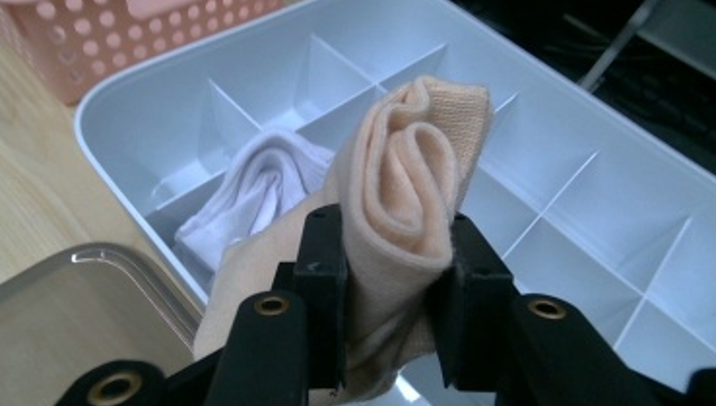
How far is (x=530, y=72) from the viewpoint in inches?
10.71

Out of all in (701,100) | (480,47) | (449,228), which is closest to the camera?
(449,228)

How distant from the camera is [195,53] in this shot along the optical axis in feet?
0.715

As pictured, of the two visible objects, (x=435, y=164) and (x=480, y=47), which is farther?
(x=480, y=47)

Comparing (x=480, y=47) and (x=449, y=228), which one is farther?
(x=480, y=47)

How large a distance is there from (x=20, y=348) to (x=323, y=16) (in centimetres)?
24.8

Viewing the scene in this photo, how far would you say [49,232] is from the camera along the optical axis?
228 millimetres

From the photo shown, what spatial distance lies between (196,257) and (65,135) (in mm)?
161

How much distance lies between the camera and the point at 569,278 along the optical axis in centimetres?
23.2

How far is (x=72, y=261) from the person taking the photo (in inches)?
8.65

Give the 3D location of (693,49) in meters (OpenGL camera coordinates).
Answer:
(0.991, 0.453, -1.281)

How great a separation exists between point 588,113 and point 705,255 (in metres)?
0.105

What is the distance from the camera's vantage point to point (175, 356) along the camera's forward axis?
20.1 centimetres

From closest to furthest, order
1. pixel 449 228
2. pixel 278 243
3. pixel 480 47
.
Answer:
1. pixel 449 228
2. pixel 278 243
3. pixel 480 47

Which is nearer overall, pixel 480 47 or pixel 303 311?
pixel 303 311

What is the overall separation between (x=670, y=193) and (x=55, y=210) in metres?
0.355

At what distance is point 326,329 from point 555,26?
4.901ft

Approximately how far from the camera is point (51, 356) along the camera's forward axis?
193 millimetres

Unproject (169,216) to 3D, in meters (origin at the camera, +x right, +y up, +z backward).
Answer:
(-0.086, -0.006, -0.189)

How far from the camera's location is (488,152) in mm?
315

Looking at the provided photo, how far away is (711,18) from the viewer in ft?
4.012

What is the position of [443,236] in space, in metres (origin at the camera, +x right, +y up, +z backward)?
(0.016, -0.006, -0.080)
